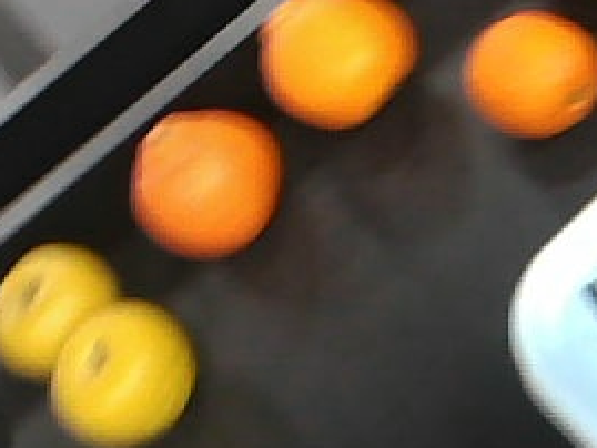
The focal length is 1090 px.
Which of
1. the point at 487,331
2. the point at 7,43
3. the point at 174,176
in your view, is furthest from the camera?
the point at 7,43

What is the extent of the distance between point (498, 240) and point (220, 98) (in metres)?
0.23

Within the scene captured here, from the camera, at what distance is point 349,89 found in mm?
683

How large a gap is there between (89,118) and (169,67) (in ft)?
0.24

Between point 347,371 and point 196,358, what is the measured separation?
0.11 meters

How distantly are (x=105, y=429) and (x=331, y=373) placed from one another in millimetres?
135

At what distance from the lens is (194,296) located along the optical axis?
2.414ft

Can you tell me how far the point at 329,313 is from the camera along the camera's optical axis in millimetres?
677

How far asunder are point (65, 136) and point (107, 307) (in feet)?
0.61

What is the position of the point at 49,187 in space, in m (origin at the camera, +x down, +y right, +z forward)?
(-0.025, -0.168, 0.753)

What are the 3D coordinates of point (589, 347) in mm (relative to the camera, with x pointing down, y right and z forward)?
(54, 126, 476)

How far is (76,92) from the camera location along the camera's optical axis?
2.704ft

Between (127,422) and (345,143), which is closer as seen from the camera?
(127,422)

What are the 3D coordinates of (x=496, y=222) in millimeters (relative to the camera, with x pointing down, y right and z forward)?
(0, 119, 653)

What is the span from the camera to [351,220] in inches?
27.79

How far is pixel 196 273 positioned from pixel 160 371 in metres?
0.10

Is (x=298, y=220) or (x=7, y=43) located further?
(x=7, y=43)

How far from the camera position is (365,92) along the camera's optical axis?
686mm

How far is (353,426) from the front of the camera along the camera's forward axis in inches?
24.85

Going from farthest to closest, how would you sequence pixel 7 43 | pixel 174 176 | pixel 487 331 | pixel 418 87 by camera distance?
pixel 7 43, pixel 418 87, pixel 174 176, pixel 487 331

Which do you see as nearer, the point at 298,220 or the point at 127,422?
the point at 127,422

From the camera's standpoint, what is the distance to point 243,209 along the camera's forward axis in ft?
2.27

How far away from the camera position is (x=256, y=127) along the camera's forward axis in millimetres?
774
